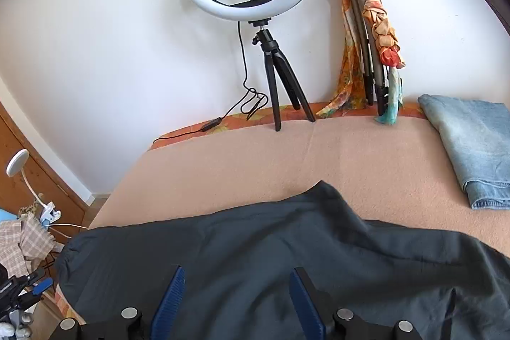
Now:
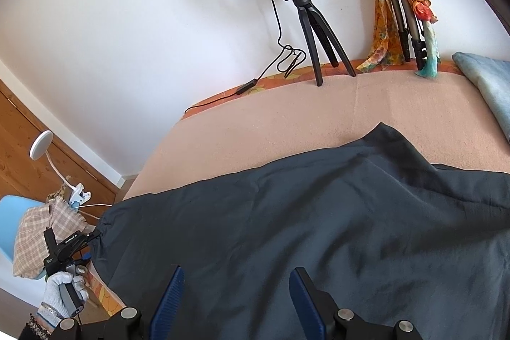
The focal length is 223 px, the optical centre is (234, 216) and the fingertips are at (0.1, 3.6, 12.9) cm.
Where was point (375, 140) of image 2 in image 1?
[315, 196]
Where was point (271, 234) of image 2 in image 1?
[211, 279]
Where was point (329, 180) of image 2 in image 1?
[265, 234]
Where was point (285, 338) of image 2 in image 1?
out of view
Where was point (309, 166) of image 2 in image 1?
[250, 218]
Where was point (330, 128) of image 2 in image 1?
[277, 179]
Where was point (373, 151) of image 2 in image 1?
[311, 207]
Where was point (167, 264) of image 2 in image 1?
[126, 296]
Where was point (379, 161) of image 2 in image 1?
[315, 218]
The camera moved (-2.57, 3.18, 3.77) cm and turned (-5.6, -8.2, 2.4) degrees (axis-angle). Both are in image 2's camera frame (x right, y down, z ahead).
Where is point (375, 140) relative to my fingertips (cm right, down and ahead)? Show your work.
Same point in image 1: (315, 196)
Lens distortion: too large to triangulate
Estimated depth ~ 20.4 cm
Right of the camera ~ 16.0 cm
Down from the camera ~ -8.7 cm
Offset = (right, down, depth) - fingertips = (16.0, -8.7, 20.4) - (0.1, 3.6, 12.9) = (15.9, -12.3, 7.5) cm
Between the fingers? no
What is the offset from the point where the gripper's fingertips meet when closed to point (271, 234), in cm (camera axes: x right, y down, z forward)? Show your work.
Same point in image 1: (211, 279)
Lens distortion: small
Corrected for the turn = (211, 279) rotated by (5.6, 8.2, -2.4) degrees = (245, 256)
Parallax in x = 245 - 271 = -26 px
Pixels from centre = 245 - 234 = 11 px
Depth = (focal length * move right - pixels from centre * move ahead) / parallax = (223 * (-2.57) - 11 * 3.77) / (-26) = (-573.11 - 41.47) / (-26) = -614.58 / (-26) = 23.6 cm
Right of the camera = (x - centre x) * depth / focal length = (271 - 234) * 23.6 / 223 = 3.9 cm
Down from the camera = (y - centre y) * depth / focal length = (234 - 216) * 23.6 / 223 = 1.9 cm
Offset = (right, down, depth) - fingertips = (3.9, 1.9, 23.6) - (0.1, 3.6, 12.9) = (3.8, -1.7, 10.7) cm
Between the fingers? no
